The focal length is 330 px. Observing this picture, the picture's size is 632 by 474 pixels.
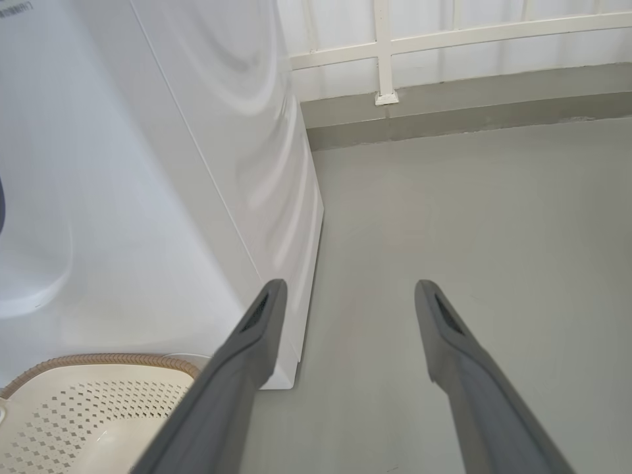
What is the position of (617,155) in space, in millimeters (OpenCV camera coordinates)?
(738, -203, 740)

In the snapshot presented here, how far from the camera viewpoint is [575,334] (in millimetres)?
435

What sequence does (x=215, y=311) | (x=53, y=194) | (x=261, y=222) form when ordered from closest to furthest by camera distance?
(x=53, y=194)
(x=215, y=311)
(x=261, y=222)

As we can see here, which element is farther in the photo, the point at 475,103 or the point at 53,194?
the point at 475,103

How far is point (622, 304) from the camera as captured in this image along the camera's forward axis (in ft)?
1.487

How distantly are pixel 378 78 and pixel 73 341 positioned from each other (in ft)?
3.704

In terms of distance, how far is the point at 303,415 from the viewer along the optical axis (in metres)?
0.436

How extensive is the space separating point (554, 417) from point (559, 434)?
21mm

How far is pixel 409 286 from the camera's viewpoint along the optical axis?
57.5 cm

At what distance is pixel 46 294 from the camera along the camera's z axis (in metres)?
0.349

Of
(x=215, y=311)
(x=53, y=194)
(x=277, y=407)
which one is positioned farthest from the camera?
(x=277, y=407)

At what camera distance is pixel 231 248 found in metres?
0.312

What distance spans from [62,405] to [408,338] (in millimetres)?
503

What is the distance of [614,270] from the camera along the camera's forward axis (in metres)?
0.501

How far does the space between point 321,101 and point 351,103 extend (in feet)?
0.439

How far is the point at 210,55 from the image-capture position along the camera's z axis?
1.007 ft

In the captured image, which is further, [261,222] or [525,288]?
[525,288]

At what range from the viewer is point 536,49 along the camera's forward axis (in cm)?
107.2

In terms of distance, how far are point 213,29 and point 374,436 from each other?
48.9cm

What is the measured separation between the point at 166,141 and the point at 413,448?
1.385ft

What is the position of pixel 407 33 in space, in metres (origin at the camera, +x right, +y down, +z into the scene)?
(0.284, -0.634, 1.034)

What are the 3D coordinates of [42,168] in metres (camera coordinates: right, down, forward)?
(-0.204, -0.051, 0.255)
